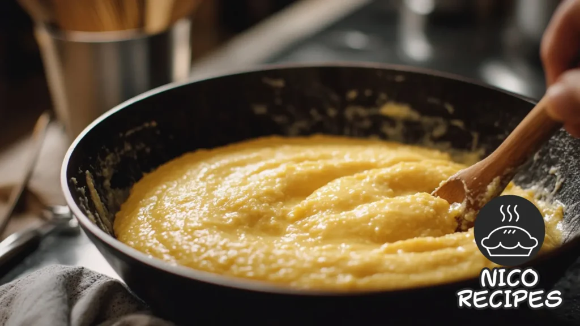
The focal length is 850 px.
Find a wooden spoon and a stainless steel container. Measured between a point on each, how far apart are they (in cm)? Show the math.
Wooden spoon: pixel (498, 166), depth ~ 51.4 cm
Stainless steel container: pixel (109, 68), depth ~ 66.8 cm
Difference in the image plane ~ 28.0 cm
Depth difference = 66.8 - 51.4 = 15.4 cm
Total distance = sqrt(difference in the image plane**2 + depth difference**2) = sqrt(28.0**2 + 15.4**2) = 32.0 cm
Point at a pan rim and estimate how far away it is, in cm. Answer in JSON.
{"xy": [241, 281], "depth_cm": 39.7}
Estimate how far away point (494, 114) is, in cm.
59.6
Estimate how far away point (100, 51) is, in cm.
65.8
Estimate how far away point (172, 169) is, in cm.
59.4
